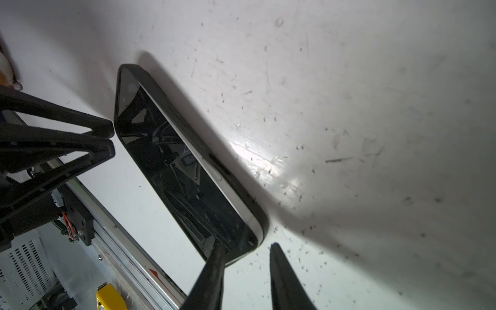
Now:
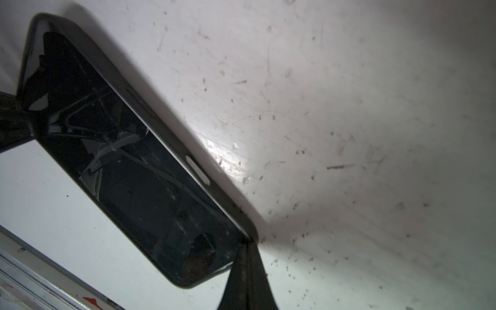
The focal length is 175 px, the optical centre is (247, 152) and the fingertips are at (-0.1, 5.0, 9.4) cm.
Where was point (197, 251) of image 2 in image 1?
[219, 238]
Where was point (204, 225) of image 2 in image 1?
[221, 215]
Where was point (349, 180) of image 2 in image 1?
[348, 173]
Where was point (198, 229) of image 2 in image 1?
[217, 219]
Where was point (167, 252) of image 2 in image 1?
[201, 236]
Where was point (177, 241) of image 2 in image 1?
[205, 227]
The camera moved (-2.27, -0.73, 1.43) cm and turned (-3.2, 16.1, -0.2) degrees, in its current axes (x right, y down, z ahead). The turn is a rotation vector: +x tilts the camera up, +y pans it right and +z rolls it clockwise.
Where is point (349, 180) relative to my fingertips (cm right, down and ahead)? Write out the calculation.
In image 1: (348, 173)
Lens distortion: small
With the camera's turn undone = (348, 173) rotated by (3.2, -16.1, 0.2) degrees = (290, 162)
Parallax in x = 290 - 349 = -59 px
Pixels from centre = 290 - 247 = 43 px
Depth = (focal length * move right - pixels from centre * move ahead) / parallax = (175 * (-2.27) - 43 * 1.43) / (-59) = (-397.25 - 61.49) / (-59) = -458.74 / (-59) = 7.8 cm
Right of the camera = (x - centre x) * depth / focal length = (349 - 247) * 7.8 / 175 = 4.5 cm
Down from the camera = (y - centre y) * depth / focal length = (180 - 152) * 7.8 / 175 = 1.2 cm
From the fingertips = (right, down, depth) - fingertips = (4.5, 1.2, 7.8) - (-0.1, 5.0, 9.4) = (4.6, -3.8, -1.6) cm
Between the fingers? no
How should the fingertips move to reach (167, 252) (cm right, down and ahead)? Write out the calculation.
In image 1: (201, 236)
Lens distortion: small
With the camera's turn undone = (201, 236) rotated by (3.2, -16.1, 0.2) degrees = (144, 233)
Parallax in x = 144 - 167 = -23 px
Pixels from centre = 144 - 247 = -103 px
Depth = (focal length * move right - pixels from centre * move ahead) / parallax = (175 * (-2.27) - (-103) * 1.43) / (-23) = (-397.25 - (-147.29)) / (-23) = -249.96 / (-23) = 10.9 cm
Right of the camera ≈ -5.0 cm
Down from the camera ≈ 5.9 cm
From the fingertips = (right, down, depth) - fingertips = (-5.0, 5.9, 10.9) - (-0.1, 5.0, 9.4) = (-4.9, 0.9, 1.5) cm
Between the fingers? maybe
